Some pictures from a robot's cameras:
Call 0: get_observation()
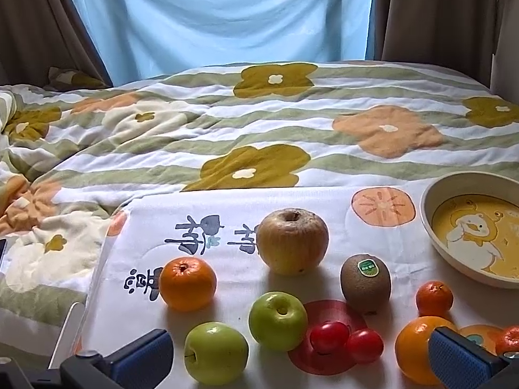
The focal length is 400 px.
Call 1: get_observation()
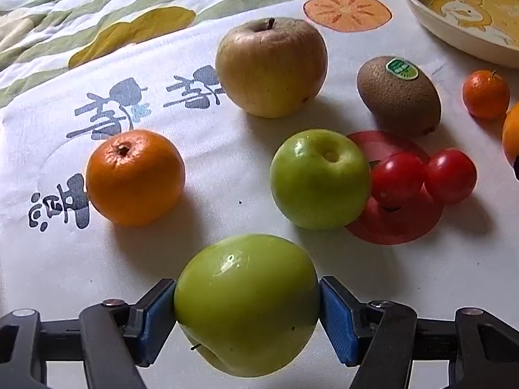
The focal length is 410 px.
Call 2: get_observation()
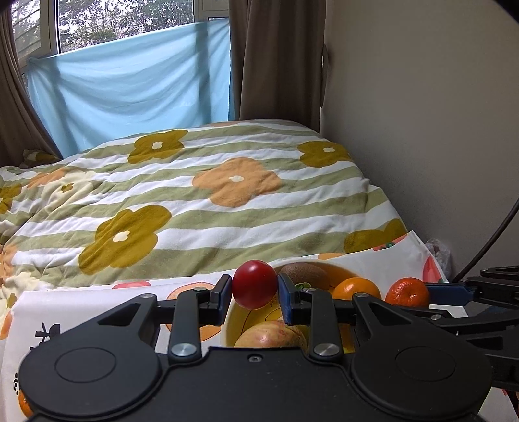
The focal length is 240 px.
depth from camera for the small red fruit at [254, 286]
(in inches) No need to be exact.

6 in.

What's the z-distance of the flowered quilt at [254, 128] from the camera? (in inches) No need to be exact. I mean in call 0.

40 in.

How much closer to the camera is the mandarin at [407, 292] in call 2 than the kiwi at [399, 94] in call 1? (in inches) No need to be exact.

3 in.

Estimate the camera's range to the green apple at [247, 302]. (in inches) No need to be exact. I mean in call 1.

5 in.

